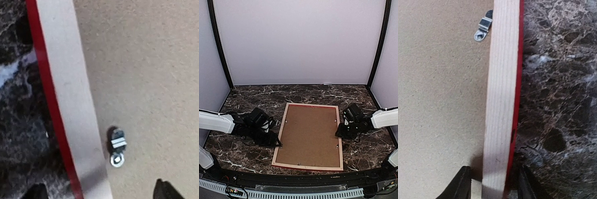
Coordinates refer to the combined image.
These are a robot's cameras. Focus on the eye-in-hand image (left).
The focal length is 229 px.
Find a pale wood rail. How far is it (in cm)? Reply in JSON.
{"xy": [65, 80], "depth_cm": 10.2}
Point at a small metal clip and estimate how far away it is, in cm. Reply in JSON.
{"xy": [116, 148], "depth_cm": 12.8}
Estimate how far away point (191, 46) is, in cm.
14.8
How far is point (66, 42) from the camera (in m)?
0.101
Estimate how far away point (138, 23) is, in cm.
12.6
